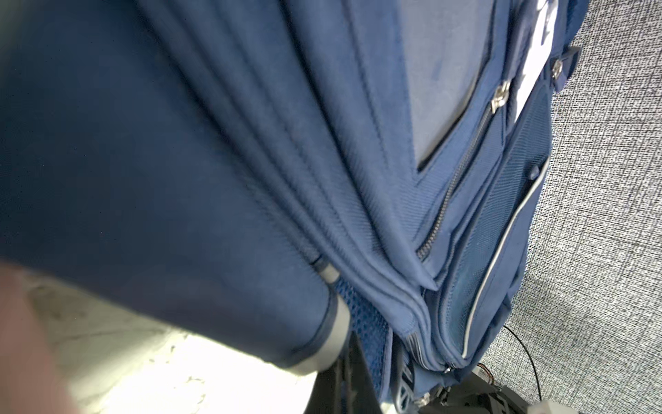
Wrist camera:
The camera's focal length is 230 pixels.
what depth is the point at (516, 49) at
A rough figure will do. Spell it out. Eleven centimetres.
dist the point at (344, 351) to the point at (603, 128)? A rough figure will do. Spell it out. Sixty-three centimetres.
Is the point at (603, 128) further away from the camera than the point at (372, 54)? Yes.
